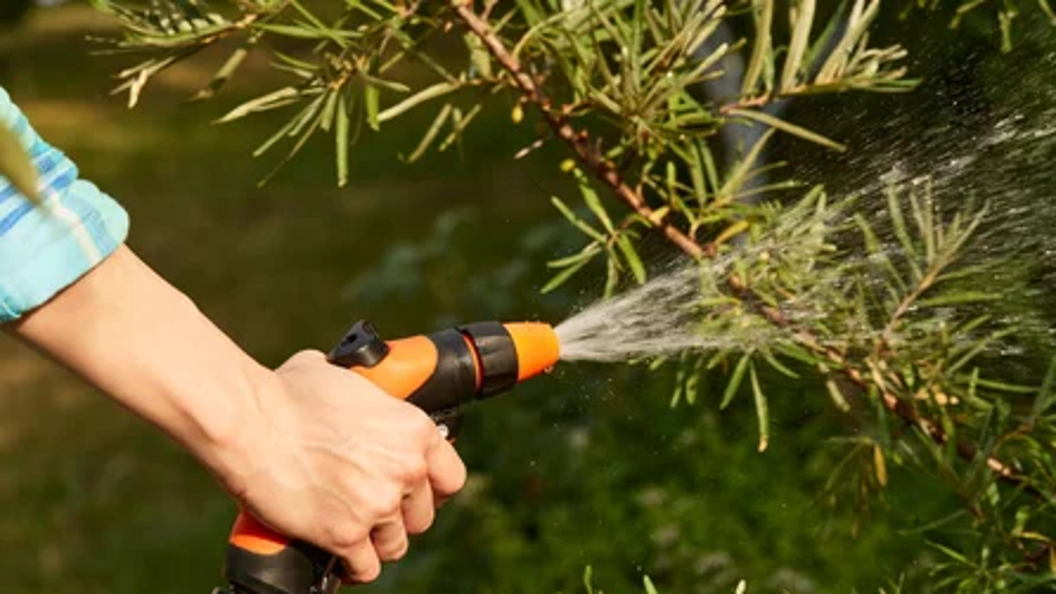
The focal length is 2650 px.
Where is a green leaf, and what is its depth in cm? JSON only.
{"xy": [784, 126], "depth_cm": 112.9}
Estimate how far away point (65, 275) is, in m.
1.078
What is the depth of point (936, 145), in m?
1.203
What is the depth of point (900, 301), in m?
1.172
